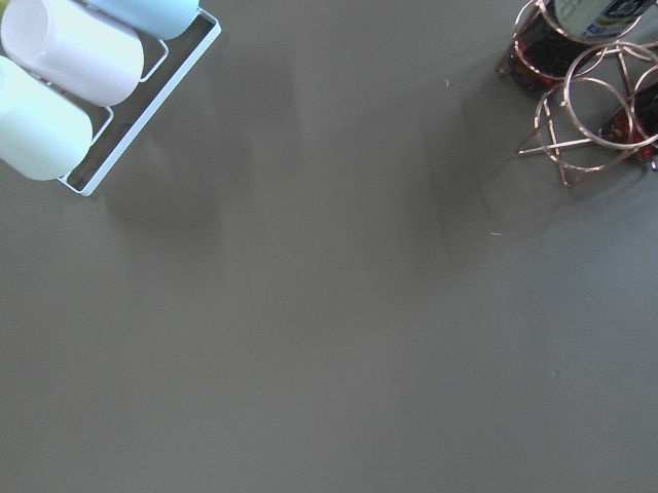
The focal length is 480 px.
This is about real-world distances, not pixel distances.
distance from the spot at (519, 315) to the spot at (558, 116) ... 204 mm
range to the spot at (558, 116) ... 479 mm
estimated depth of the spot at (163, 115) ... 489 mm
the spot at (422, 38) distance to camera ... 494 mm
camera-to-spot at (290, 214) distance ... 471 mm
camera depth of the spot at (44, 363) ... 455 mm
the spot at (519, 315) observed depth ... 452 mm
point-to-point distance the spot at (44, 363)–the spot at (319, 243) ... 286 mm
